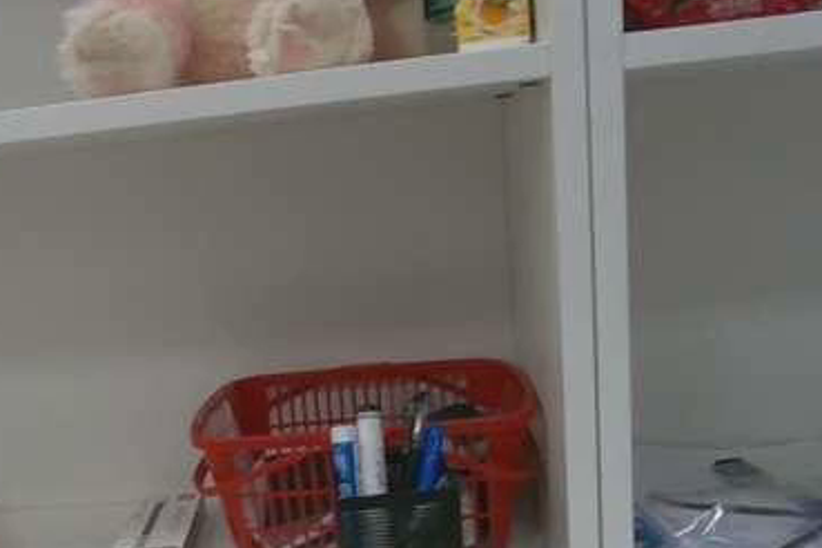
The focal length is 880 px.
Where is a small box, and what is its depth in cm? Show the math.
Position in the image: (161, 533)
Endpoints: (121, 543), (192, 543)
Span in the image = 192 - 121 = 71 px
Real span ≈ 5.7 cm
Depth = focal length · real span / span in the image = 880 · 5.7 / 71 = 70.6 cm
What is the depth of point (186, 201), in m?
0.748
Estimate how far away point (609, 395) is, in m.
0.511
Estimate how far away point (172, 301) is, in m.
0.772
